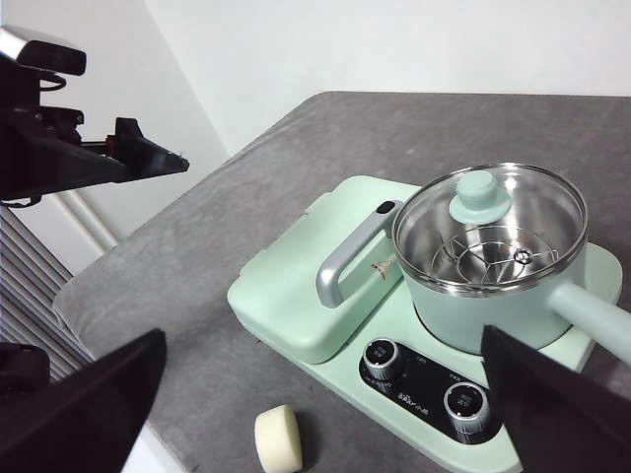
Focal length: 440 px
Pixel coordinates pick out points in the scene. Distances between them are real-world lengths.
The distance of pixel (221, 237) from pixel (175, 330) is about 19.7 cm.
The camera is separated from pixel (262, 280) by 51.5 cm.
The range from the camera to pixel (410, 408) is 37.3 cm.
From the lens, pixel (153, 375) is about 11.4 cm away.
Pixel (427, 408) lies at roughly 36.7 cm from the camera.
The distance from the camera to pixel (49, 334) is 149.8 cm.
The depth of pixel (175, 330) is 64.1 cm.
